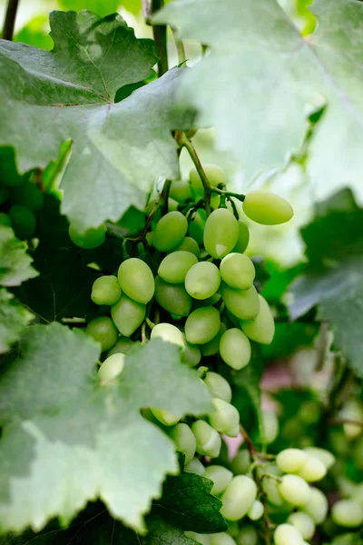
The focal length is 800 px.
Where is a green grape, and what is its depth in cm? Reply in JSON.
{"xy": [267, 208], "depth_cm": 38.7}
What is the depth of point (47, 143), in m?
0.36
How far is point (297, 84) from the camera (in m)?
0.34
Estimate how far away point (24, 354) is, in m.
0.35
